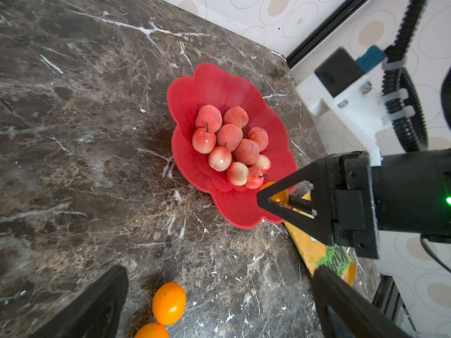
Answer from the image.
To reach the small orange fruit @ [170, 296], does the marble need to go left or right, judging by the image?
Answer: right
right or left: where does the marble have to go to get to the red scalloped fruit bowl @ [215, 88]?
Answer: right
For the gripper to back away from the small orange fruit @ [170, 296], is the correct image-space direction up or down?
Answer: up
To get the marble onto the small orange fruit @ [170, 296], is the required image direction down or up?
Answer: down
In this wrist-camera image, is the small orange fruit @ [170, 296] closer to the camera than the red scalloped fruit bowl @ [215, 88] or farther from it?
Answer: closer
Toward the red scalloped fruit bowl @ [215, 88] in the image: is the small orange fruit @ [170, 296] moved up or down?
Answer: up
